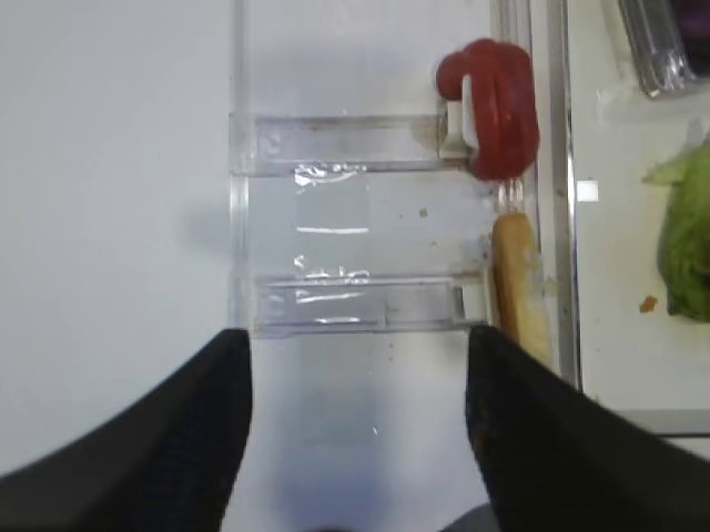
**Distance, please: fingertips to the cabbage near 683,252.**
approx. 0.264 m

